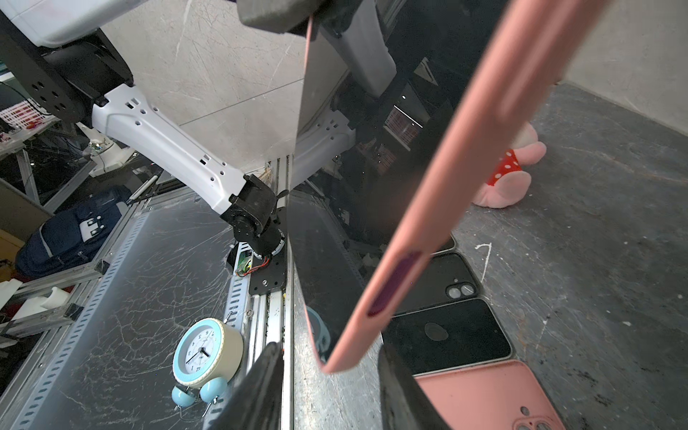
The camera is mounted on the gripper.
Query: To bring the pink plush toy to the middle of the view, should the image content be dragged left or right?
Result: Left
Query: With pixel x growing to the right, is the pink plush toy's x-coordinate smaller or larger than the gripper's in the camera image?
Result: Larger
